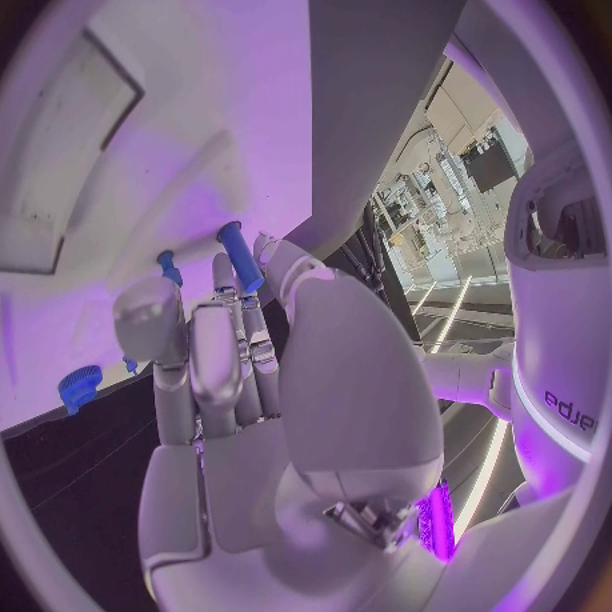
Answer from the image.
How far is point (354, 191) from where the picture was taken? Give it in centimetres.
The camera is 26cm from point (354, 191).
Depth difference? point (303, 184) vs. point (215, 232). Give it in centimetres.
The gap is 4cm.
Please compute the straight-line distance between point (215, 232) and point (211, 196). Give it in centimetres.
It comes to 3cm.
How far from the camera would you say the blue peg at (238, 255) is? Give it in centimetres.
Approximately 12cm.
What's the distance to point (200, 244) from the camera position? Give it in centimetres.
The depth is 12cm.
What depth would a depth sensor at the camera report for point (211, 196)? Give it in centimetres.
I'd say 9cm.
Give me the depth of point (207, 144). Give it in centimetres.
About 7cm.
